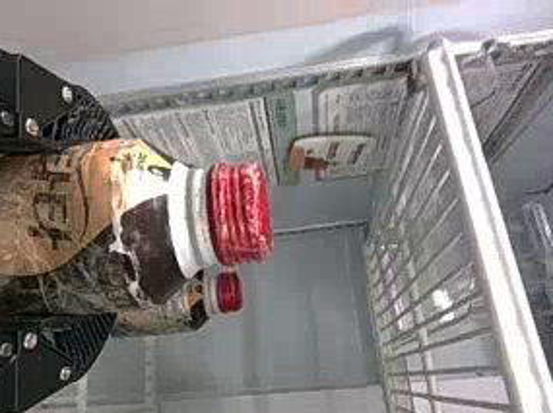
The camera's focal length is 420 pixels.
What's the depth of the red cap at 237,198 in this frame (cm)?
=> 12.8 centimetres or so.
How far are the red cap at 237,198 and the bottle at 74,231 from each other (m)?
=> roughly 0.051 metres
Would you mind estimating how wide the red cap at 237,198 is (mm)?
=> 18 millimetres wide.
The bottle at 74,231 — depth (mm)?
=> 129 millimetres or so.
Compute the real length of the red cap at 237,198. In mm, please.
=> About 30 millimetres, I think.
